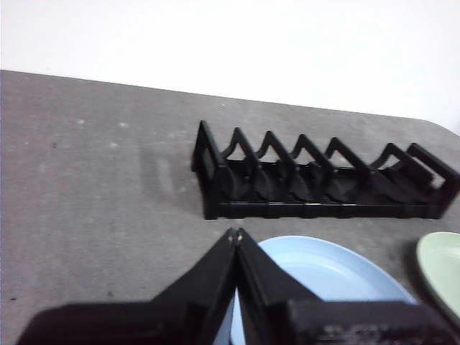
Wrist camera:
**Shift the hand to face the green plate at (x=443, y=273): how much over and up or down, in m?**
0.262 meters to the right, 0.192 meters down.

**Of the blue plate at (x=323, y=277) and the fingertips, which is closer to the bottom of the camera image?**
The blue plate at (x=323, y=277).

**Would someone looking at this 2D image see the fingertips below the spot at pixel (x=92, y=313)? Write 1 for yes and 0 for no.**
0.

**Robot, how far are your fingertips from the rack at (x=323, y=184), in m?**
0.329 meters.

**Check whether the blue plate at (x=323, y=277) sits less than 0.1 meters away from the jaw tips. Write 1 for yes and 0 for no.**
0

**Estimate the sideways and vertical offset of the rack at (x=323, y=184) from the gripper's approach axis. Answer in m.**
0.118 meters to the right, 0.096 meters down.

